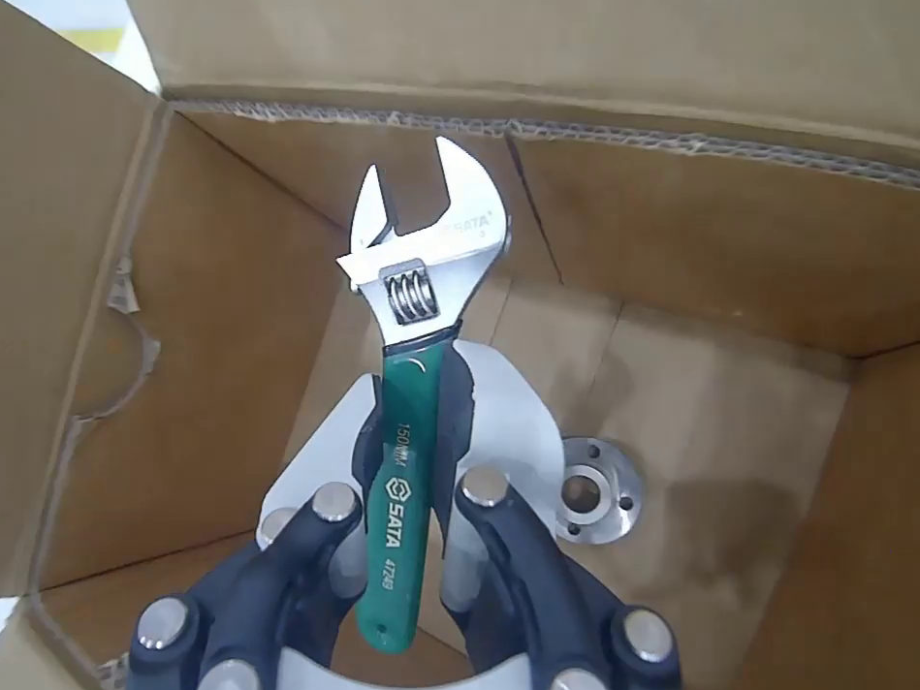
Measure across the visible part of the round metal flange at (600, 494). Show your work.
Actual size ≈ 5.4 cm
Edges: (596, 544), (605, 441)
Size in pixels = √((605 − 596)² + (544 − 441)²) = 103 px
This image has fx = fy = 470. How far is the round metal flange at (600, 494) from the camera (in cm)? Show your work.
Depth = focal length × actual size ÷ size in pixels = 470 × 5.4 ÷ 103 = 24.6 cm
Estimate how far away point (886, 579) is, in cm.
13.4
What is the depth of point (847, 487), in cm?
17.8
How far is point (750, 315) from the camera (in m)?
0.198
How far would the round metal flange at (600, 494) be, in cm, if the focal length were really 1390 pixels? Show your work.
Depth = focal length × actual size ÷ size in pixels = 1390 × 5.4 ÷ 103 = 72.9 cm
